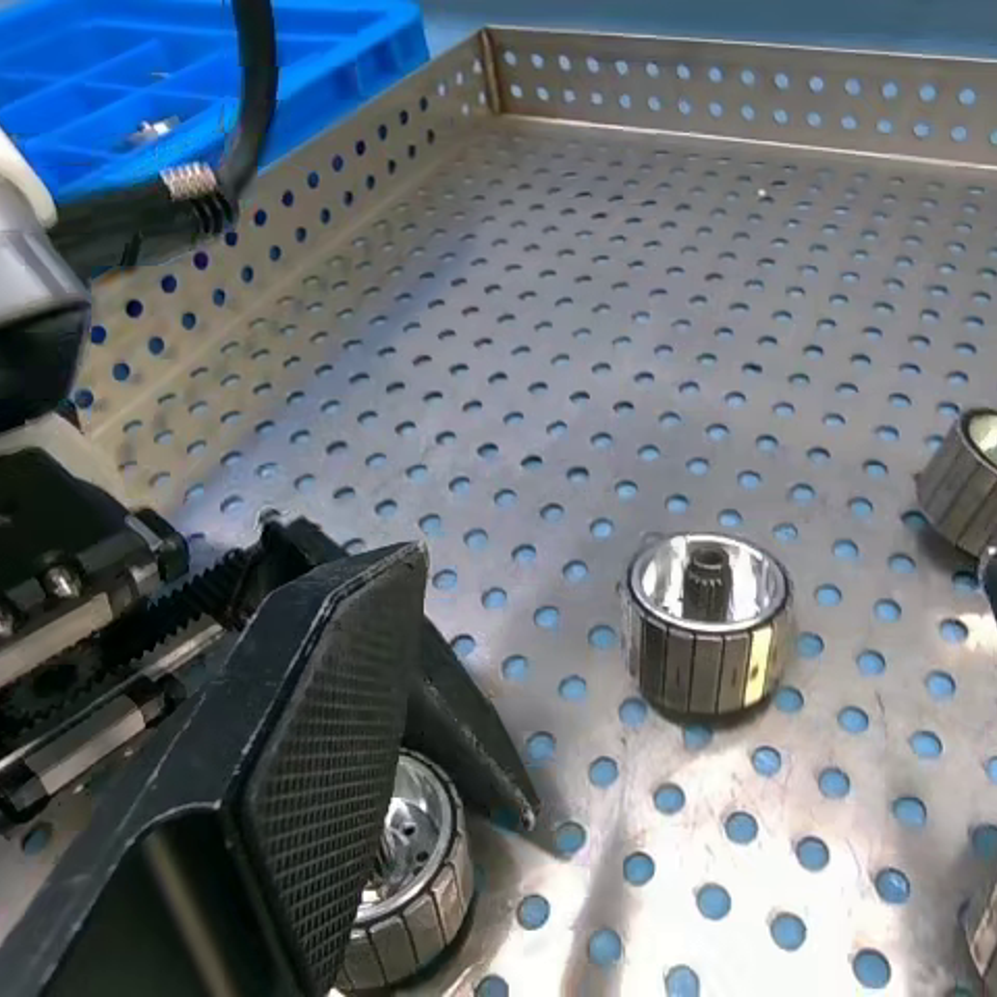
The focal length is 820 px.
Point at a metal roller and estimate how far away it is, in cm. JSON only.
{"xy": [709, 628], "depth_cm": 16.1}
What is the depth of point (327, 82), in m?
0.32
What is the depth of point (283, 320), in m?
0.30
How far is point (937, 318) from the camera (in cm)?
27.2
